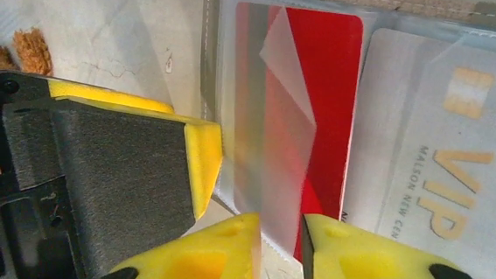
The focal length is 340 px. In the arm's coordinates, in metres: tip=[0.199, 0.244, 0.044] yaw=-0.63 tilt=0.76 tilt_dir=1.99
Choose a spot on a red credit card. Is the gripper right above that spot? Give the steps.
Red credit card: pixel (329, 74)
Going straight down, the gripper lands at: (328, 203)
Gap right in the image ~ 0.002 m
Gap up in the image ~ 0.042 m
Image right, in the arm's axes = (cos(yaw), sin(yaw)) = (cos(-0.63), sin(-0.63)) = (0.808, -0.589)
Image up, in the arm's axes = (-sin(yaw), cos(yaw)) = (0.589, 0.808)
Move = gap right * image right + gap up * image up = 0.002 * (0.808, -0.589) + 0.042 * (0.589, 0.808) = (0.026, 0.033) m
Goal = tip + move = (0.199, 0.244) + (0.026, 0.033) = (0.225, 0.277) m
Distance to move = sqrt(0.026**2 + 0.033**2) = 0.042 m
Lined up (within 0.02 m)? 0.042 >= 0.02, so no
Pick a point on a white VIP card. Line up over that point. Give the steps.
White VIP card: pixel (454, 153)
Going straight down, the gripper lands at: (328, 203)
Gap right in the image ~ 0.036 m
Gap up in the image ~ 0.022 m
Image right, in the arm's axes = (cos(yaw), sin(yaw)) = (cos(-0.63), sin(-0.63)) = (0.808, -0.589)
Image up, in the arm's axes = (-sin(yaw), cos(yaw)) = (0.589, 0.808)
Move = gap right * image right + gap up * image up = 0.036 * (0.808, -0.589) + 0.022 * (0.589, 0.808) = (0.042, -0.003) m
Goal = tip + move = (0.199, 0.244) + (0.042, -0.003) = (0.241, 0.241) m
Distance to move = sqrt(0.042**2 + (-0.003)**2) = 0.042 m
Lined up before moving (within 0.02 m)? 0.042 >= 0.02, so no
